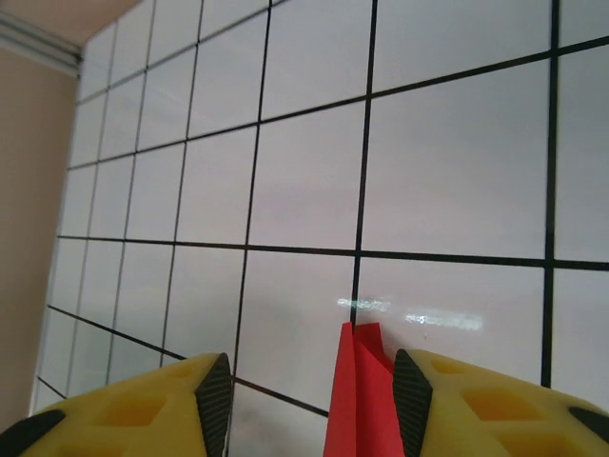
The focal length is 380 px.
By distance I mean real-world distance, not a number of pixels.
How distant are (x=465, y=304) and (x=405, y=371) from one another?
118 mm

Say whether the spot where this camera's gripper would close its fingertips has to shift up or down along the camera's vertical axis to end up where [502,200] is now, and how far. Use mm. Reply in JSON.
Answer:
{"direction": "up", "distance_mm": 50}

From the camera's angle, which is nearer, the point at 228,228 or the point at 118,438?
the point at 118,438

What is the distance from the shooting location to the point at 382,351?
0.210 meters

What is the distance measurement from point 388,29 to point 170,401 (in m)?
0.244

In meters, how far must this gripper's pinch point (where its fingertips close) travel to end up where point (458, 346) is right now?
0.124

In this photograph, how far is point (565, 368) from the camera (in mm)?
160

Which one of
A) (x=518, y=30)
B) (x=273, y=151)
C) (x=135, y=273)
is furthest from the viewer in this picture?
(x=135, y=273)

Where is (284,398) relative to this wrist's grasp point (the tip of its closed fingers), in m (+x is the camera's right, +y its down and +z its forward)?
(-0.015, 0.077, 0.159)

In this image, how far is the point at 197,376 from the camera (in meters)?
0.076

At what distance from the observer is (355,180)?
23.8 centimetres

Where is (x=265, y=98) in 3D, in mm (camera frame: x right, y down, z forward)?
(-31, -107, 300)

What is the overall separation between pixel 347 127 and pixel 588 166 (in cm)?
13.3

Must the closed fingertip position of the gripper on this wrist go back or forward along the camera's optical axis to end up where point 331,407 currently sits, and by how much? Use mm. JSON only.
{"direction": "forward", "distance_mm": 112}

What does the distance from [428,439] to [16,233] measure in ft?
2.320

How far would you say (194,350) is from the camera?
0.318 m

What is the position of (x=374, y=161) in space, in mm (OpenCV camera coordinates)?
(43, -44, 231)

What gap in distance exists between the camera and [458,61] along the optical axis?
0.674 feet

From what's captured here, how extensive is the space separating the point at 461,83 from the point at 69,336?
1.711ft

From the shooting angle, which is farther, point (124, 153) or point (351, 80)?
point (124, 153)

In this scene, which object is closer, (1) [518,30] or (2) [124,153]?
(1) [518,30]

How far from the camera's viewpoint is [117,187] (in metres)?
0.443

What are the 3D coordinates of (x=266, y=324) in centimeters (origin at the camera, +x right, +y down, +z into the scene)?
(-2.7, 6.6, 27.0)

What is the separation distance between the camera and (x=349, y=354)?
20.4cm

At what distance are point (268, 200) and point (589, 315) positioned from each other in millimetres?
203

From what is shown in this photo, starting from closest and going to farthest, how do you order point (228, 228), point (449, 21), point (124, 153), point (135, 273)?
point (449, 21)
point (228, 228)
point (135, 273)
point (124, 153)

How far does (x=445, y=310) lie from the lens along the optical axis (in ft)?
0.637
